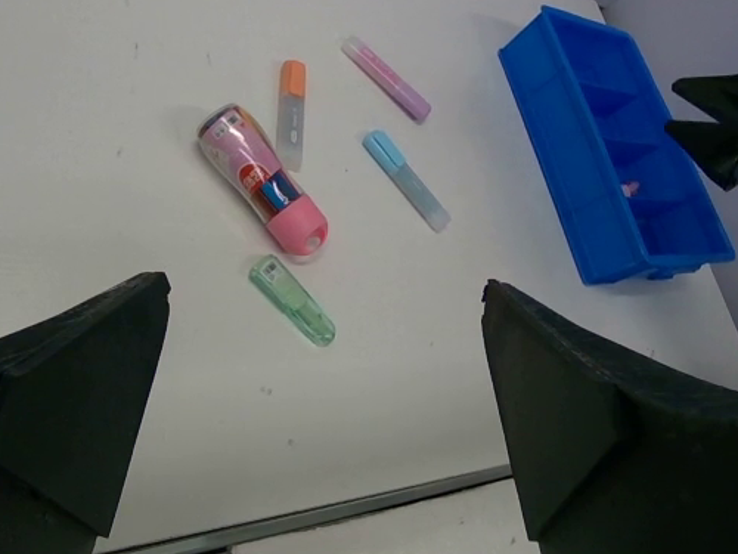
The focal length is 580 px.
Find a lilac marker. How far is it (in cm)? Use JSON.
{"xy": [360, 53], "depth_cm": 61.6}
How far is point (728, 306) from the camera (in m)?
0.84
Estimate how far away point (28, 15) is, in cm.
44.8
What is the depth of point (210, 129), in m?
0.45
